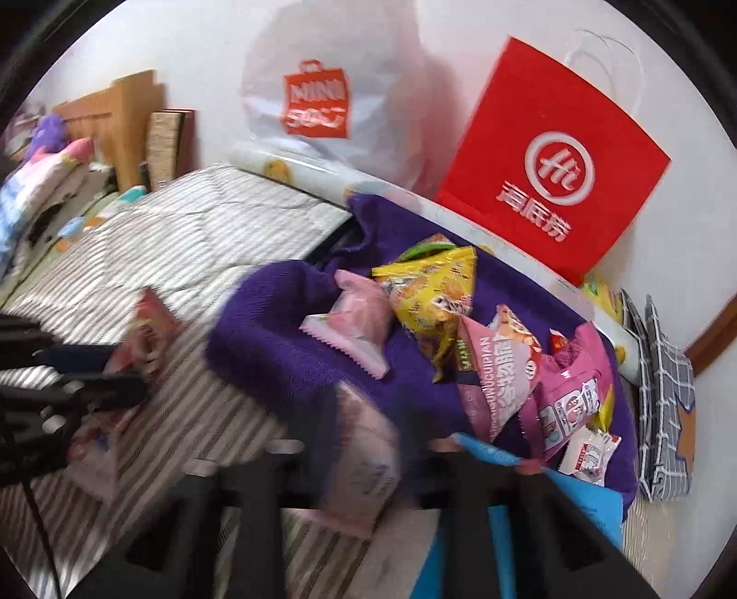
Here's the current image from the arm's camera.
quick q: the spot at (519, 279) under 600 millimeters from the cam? yes
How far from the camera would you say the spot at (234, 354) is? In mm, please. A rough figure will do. approximately 135 millimeters
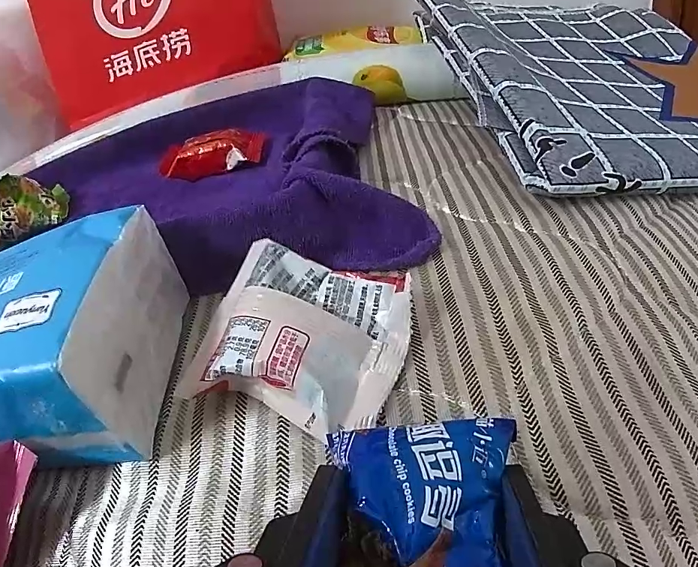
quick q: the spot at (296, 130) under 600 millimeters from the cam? yes
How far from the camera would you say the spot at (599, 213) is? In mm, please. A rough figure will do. approximately 208 millimeters
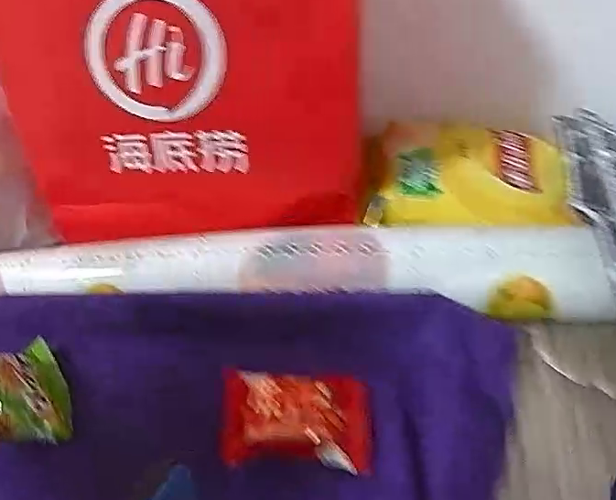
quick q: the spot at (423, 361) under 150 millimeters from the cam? no
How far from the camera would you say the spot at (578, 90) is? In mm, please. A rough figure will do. approximately 383 millimeters
